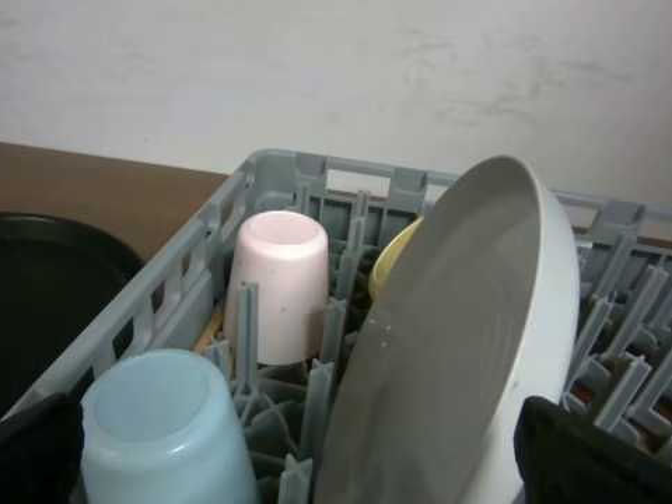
Prompt: How far does the spot at (549, 329) lie from the point of view of this shot (centimetres)? Answer in JSON.
Response: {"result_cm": 11.8}

Prompt: Give me the range from the camera to the spot at (139, 199). In centimetres, please. Answer in JSON.
Response: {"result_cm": 53.8}

Prompt: Where along the depth axis is the spot at (517, 72), counting from the camera (centimetres)? Answer in JSON.
Response: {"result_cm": 53.4}

